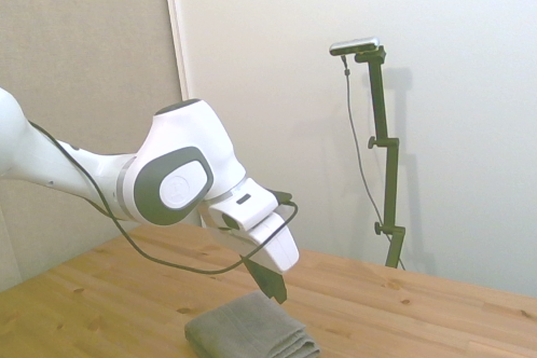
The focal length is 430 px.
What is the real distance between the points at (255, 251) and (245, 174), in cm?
11.0
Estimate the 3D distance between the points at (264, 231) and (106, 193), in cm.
21.6
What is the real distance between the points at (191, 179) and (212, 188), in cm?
5.6
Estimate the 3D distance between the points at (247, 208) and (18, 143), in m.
0.28
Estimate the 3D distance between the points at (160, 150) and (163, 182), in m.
0.04
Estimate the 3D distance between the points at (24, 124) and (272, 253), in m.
0.33
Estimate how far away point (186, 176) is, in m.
0.52
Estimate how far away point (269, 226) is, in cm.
55.4
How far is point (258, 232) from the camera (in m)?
0.55
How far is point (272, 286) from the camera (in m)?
0.65
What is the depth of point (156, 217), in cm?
51.0
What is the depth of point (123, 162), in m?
0.56
